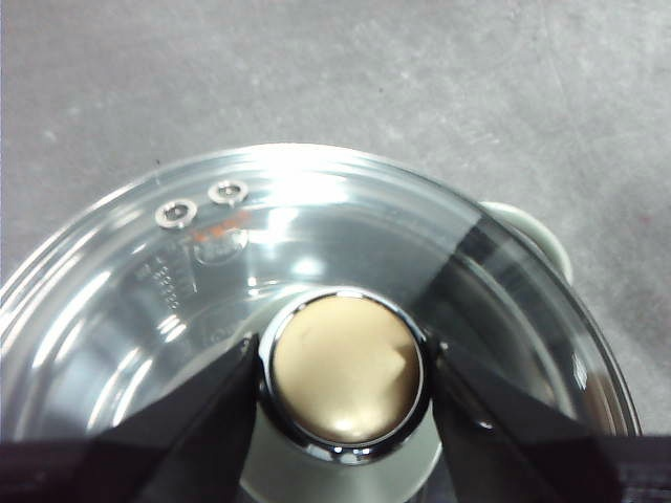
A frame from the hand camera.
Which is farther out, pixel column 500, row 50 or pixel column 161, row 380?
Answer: Of pixel column 500, row 50 and pixel column 161, row 380, the one farther from the camera is pixel column 500, row 50.
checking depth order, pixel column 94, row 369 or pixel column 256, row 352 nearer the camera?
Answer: Of the two, pixel column 94, row 369 and pixel column 256, row 352, the one nearest the camera is pixel column 256, row 352.
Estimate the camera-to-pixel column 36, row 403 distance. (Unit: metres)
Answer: Seen from the camera, pixel column 36, row 403 lies at a depth of 0.176 m.
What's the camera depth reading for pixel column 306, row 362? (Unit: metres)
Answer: The camera sees pixel column 306, row 362 at a depth of 0.113 m.
